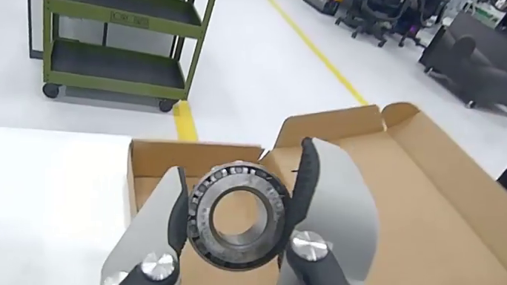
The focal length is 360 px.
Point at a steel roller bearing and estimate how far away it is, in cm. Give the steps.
Location: (244, 250)
Opposite edges: (236, 270), (240, 162)
Size in pixels = sqrt((240 - 236)^2 + (270 - 162)^2) = 108 px
True size ≈ 3.6 cm
Depth = focal length * true size / size in pixels = 360 * 3.6 / 108 = 12.0 cm
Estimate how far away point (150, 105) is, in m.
1.742
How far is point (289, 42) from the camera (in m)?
2.832
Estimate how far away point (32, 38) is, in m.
1.717
